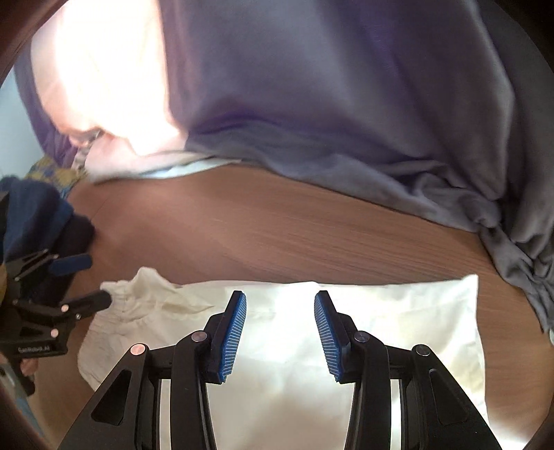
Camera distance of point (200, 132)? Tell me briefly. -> About 0.297 m.
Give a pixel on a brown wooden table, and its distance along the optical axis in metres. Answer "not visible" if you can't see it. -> (277, 228), 0.237 m
